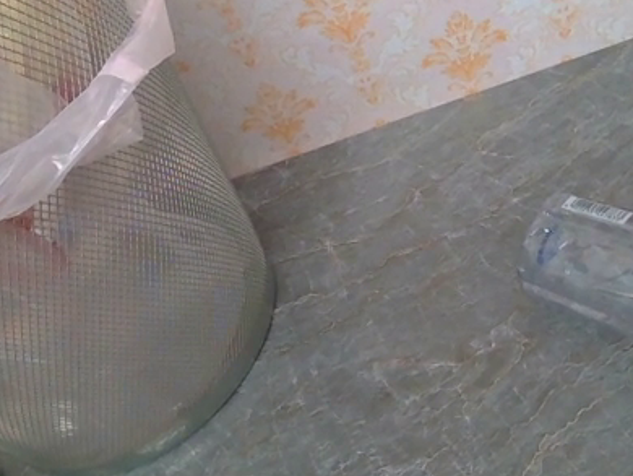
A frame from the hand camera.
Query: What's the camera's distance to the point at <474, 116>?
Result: In camera coordinates, the point at <474, 116> has a depth of 0.460 m.
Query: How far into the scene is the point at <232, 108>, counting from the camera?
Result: From the lens, the point at <232, 108> is about 0.480 m away.
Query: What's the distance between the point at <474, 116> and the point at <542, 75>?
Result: A string stretched from the point at <474, 116> to the point at <542, 75> would measure 0.059 m.
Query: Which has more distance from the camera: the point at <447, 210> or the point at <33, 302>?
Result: Comparing the point at <33, 302> with the point at <447, 210>, the object at greater depth is the point at <447, 210>.
